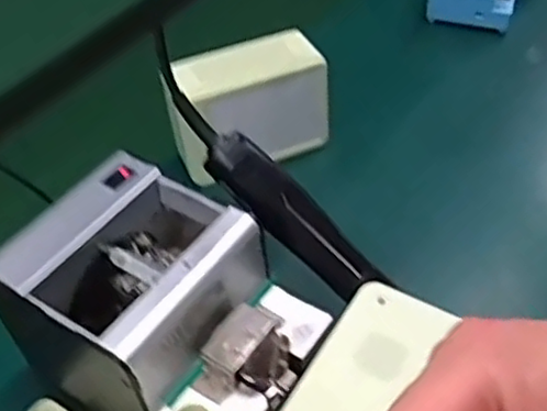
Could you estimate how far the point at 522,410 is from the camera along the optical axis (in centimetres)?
17.7

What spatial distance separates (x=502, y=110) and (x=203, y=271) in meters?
0.516

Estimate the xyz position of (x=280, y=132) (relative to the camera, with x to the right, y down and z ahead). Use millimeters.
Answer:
(7, -68, 671)

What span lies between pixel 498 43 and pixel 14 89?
52.5 centimetres

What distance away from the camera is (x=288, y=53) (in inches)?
25.67

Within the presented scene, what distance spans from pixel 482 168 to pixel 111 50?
1.469 feet

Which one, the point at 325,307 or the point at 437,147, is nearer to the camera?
the point at 325,307

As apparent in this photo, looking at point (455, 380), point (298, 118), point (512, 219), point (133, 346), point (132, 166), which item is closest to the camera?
point (455, 380)

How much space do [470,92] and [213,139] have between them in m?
0.449

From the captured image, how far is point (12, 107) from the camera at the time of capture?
0.728 m

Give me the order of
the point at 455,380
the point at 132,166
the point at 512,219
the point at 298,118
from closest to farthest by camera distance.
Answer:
1. the point at 455,380
2. the point at 132,166
3. the point at 298,118
4. the point at 512,219

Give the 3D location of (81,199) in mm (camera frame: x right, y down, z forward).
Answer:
(-123, -4, 482)

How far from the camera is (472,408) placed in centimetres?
17.8

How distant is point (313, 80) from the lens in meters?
0.659

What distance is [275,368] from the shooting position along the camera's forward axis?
1.518 ft

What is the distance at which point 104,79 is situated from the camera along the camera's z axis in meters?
0.722

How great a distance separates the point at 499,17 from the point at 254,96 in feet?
1.101

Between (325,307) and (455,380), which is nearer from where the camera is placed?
(455,380)

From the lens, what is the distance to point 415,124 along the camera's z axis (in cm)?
89.2

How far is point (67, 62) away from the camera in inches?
28.53

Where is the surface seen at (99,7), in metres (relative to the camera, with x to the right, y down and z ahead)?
(-0.164, -0.189, 0.713)

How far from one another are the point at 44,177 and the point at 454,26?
1.582 ft

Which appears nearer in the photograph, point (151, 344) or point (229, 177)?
point (151, 344)
